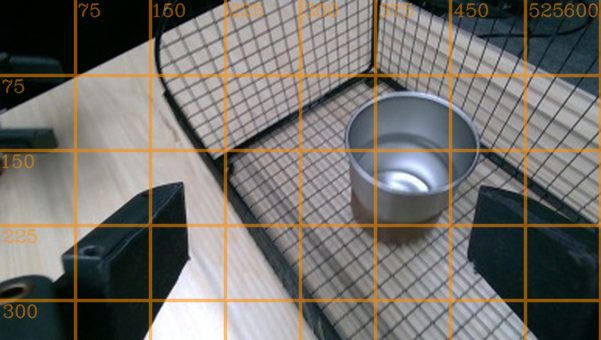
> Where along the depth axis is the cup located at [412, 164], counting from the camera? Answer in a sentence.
In camera coordinates, the cup located at [412, 164] has a depth of 10.4 in.
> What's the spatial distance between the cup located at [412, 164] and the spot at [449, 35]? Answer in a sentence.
Between the cup located at [412, 164] and the spot at [449, 35], the distance is 8.3 in.
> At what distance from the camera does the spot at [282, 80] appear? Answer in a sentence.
Along the camera's viewing axis, the spot at [282, 80] is 13.8 in out.
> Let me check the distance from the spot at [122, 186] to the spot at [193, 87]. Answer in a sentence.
The 3D distance between the spot at [122, 186] and the spot at [193, 87] comes to 5.6 in.
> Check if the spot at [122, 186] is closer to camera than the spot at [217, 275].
Nope.
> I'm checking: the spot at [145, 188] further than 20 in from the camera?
Nope.
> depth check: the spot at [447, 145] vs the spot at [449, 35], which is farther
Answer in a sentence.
Of the spot at [447, 145] and the spot at [449, 35], the camera is farther from the spot at [449, 35].
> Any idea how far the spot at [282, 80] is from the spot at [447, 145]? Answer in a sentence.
The distance from the spot at [282, 80] to the spot at [447, 145] is 7.2 in.
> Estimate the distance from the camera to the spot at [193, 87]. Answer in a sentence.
In this image, the depth of the spot at [193, 87] is roughly 15.5 in.
